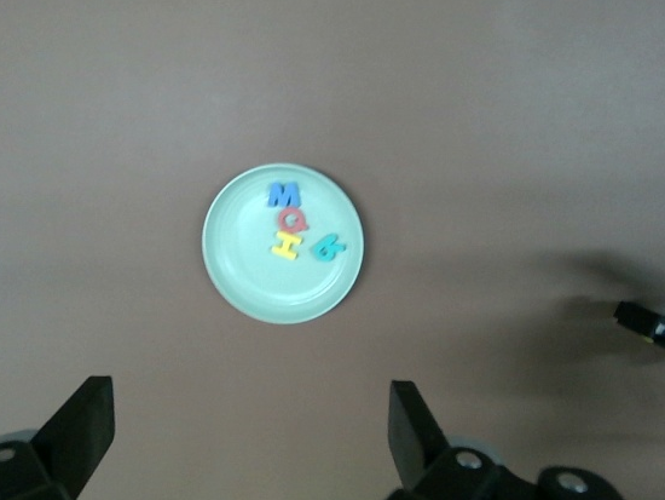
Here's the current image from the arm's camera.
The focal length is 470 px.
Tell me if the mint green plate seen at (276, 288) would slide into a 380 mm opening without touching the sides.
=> Yes
